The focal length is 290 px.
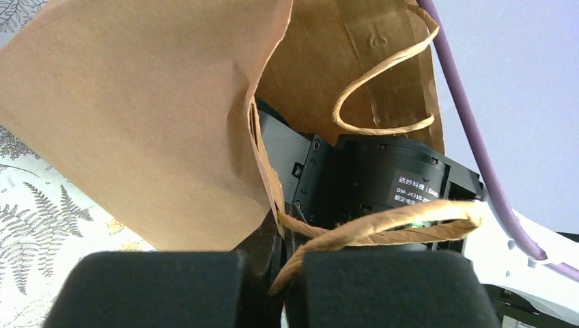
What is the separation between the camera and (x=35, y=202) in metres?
0.284

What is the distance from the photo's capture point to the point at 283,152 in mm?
153

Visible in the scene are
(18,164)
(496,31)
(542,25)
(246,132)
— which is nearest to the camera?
(246,132)

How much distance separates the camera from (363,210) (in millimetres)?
157

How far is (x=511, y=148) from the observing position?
0.634 metres

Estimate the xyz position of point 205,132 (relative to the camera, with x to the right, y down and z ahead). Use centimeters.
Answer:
(-4.4, -1.8, 14.9)

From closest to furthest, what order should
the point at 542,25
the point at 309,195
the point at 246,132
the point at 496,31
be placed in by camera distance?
the point at 246,132
the point at 309,195
the point at 542,25
the point at 496,31

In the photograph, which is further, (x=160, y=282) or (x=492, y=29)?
(x=492, y=29)

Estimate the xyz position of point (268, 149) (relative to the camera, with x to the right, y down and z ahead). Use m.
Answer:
(-0.011, -0.009, 0.145)

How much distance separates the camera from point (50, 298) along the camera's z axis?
300 millimetres

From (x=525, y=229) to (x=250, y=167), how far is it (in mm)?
174

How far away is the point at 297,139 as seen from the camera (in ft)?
0.524

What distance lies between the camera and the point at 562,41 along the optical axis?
52.0 centimetres

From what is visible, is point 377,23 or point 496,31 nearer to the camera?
point 377,23

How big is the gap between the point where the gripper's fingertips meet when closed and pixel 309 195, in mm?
26

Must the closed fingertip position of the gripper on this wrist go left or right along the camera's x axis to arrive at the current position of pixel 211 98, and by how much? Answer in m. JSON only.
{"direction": "left", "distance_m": 0.037}

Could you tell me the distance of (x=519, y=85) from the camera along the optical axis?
1.913 feet

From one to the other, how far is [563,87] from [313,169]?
0.638 metres

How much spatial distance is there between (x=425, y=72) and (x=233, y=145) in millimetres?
122

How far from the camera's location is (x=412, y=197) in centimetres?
15.2

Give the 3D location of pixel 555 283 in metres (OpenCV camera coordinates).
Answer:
(0.170, 0.075, 0.187)

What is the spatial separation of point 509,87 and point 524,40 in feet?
0.287

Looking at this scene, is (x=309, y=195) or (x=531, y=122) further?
(x=531, y=122)

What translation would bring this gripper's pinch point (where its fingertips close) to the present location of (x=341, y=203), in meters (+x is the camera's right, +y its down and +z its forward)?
(0.031, 0.002, 0.020)

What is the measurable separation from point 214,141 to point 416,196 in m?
0.108

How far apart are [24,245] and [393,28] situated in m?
0.373

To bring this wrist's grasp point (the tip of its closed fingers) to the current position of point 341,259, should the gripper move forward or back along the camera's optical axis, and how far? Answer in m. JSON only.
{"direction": "back", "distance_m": 0.115}
